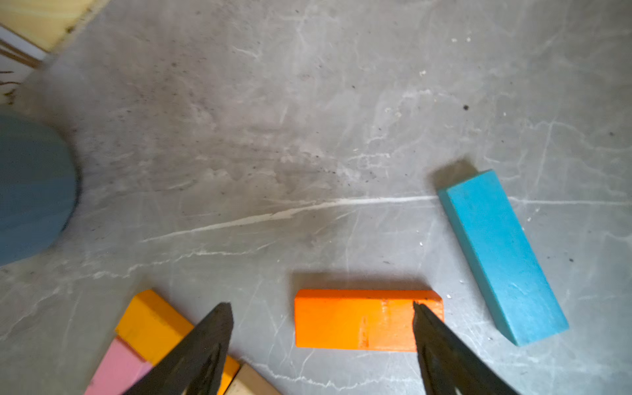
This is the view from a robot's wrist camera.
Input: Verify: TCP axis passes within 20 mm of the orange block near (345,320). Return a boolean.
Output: False
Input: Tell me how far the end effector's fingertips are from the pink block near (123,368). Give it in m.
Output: Straight-line range from the fingertips to the pink block near (123,368): 0.159 m.
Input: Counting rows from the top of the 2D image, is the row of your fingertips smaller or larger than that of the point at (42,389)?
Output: The row number is smaller for the fingertips.
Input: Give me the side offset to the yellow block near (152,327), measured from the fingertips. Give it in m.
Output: The lateral move that lines the hand up with the yellow block near (152,327) is 0.113 m to the left.
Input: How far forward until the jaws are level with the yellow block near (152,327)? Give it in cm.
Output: Ignoring sideways offset, the yellow block near (152,327) is ahead of the fingertips along the gripper's axis by 3.3 cm.
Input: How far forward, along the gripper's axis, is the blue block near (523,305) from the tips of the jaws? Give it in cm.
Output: Only counting the approach direction, the blue block near (523,305) is forward of the fingertip plane by 2.2 cm.
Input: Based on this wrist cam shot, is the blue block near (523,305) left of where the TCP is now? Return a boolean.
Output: False
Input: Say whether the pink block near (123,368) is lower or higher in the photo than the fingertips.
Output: The pink block near (123,368) is lower in the photo.
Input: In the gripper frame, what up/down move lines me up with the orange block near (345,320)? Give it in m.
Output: In the gripper's frame, the vertical correction needed to align with the orange block near (345,320) is 0.040 m down.
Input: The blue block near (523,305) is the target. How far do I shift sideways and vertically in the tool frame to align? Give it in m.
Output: In the gripper's frame, pointing the fingers straight at the blue block near (523,305) calls for a shift of 0.117 m to the right and 0.024 m down.
